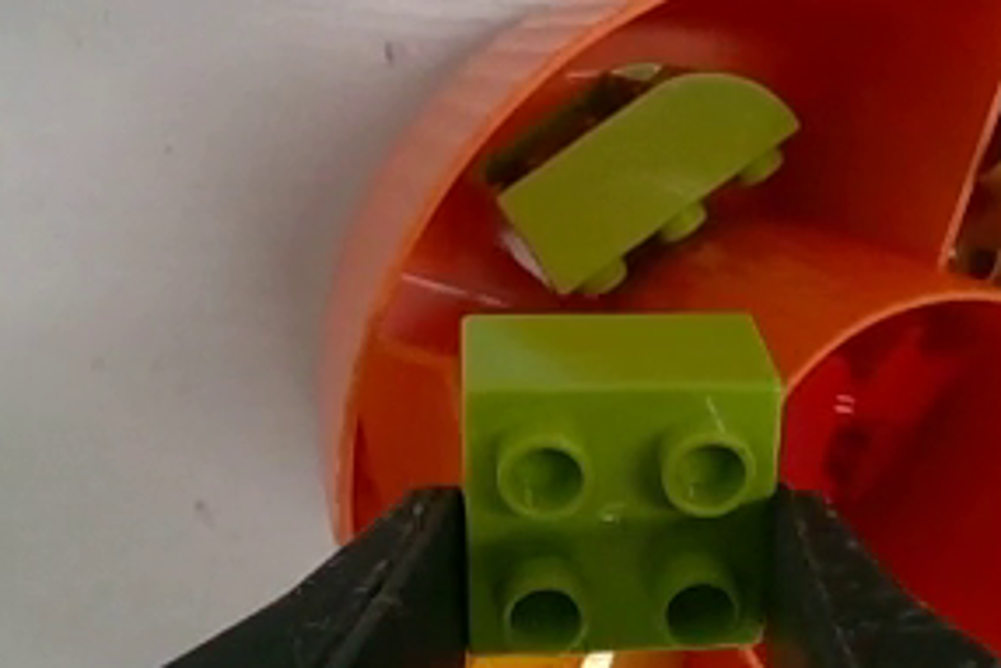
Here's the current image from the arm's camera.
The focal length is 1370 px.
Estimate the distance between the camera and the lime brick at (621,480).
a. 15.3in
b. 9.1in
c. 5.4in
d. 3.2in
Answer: c.
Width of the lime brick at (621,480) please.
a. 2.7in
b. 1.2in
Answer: b.
